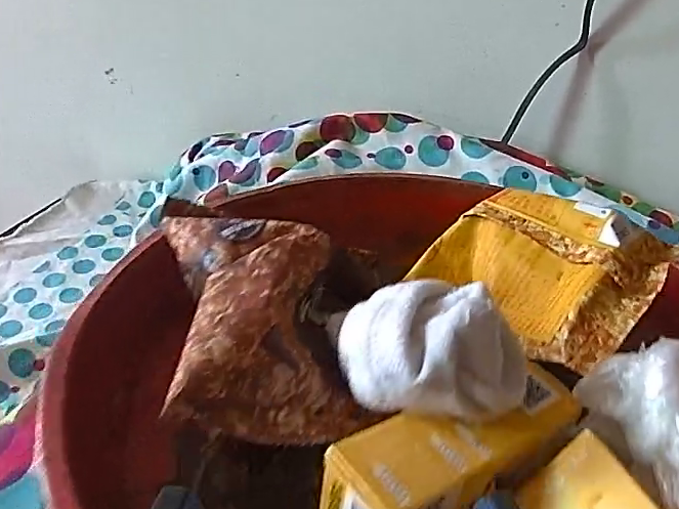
<question>After turning the image 90 degrees counterclockwise, is the rolled white sock at pixel x=429, y=347 below or above the yellow pouch?</question>
<answer>Below</answer>
<question>If this photo were flipped upside down, would the brown packet at pixel x=260, y=342 appear below the yellow pouch?</question>
<answer>No</answer>
<question>In a left-right mirrored copy of the photo, which side of the yellow pouch is the brown packet at pixel x=260, y=342 on, left or right?</question>
<answer>Right</answer>
<question>In the picture, if the brown packet at pixel x=260, y=342 slid a little to the right, would the sideways gap between the brown packet at pixel x=260, y=342 and the rolled white sock at pixel x=429, y=347 widen?</question>
<answer>No</answer>
<question>Suppose you list the objects from nearest to farthest relative to the camera. Is the rolled white sock at pixel x=429, y=347 listed later than the yellow pouch?</question>
<answer>No</answer>
